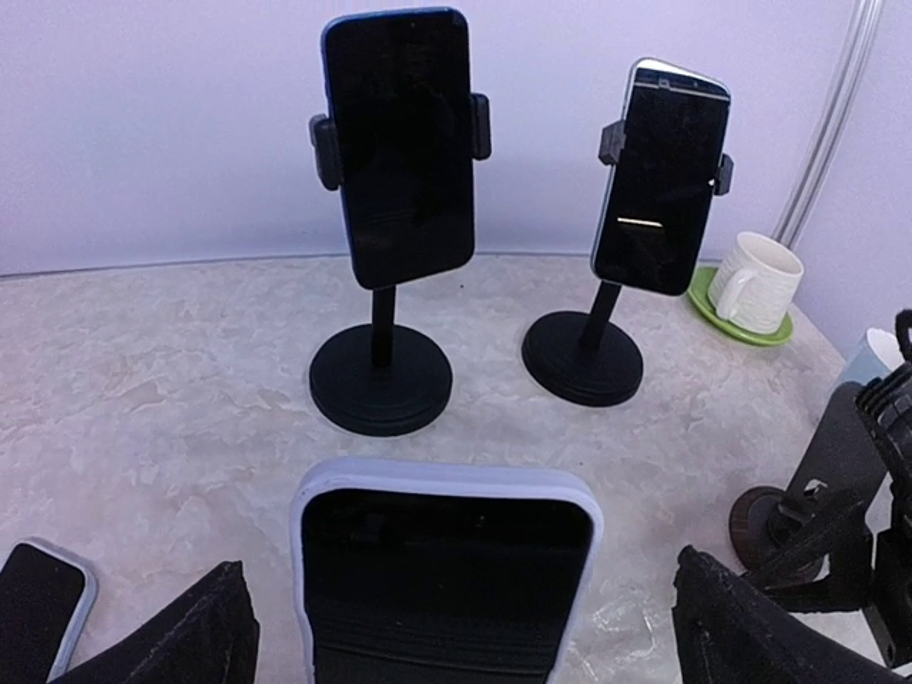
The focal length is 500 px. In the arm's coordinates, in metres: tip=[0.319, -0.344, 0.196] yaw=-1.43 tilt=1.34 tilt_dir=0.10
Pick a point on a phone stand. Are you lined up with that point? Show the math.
Phone stand: pixel (381, 378)
Going straight down, the gripper lands at: (441, 640)
Gap right in the picture ≈ -0.033 m
Gap up in the picture ≈ 0.233 m
Picture right, in the arm's axes = (cos(yaw), sin(yaw)) = (cos(-1.43), sin(-1.43)) = (0.140, -0.990)
Picture up, in the arm's axes = (-sin(yaw), cos(yaw)) = (0.990, 0.140)
Move = gap right × picture right + gap up × picture up = -0.033 × (0.140, -0.990) + 0.233 × (0.990, 0.140) = (0.226, 0.065) m
Goal = tip + move = (0.319, -0.344) + (0.226, 0.065) = (0.545, -0.279) m
Distance to move = √(0.226² + 0.065²) = 0.235 m
Lined up (within 0.02 m)? 0.235 ≥ 0.02, so no
